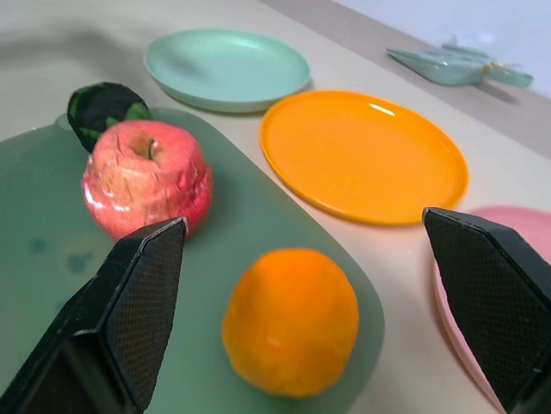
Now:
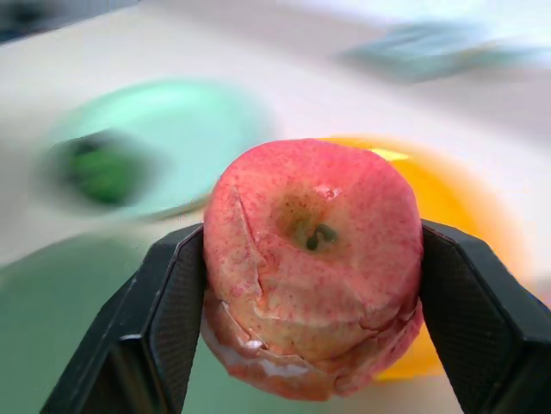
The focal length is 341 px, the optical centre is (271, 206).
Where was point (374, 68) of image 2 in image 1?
[407, 65]
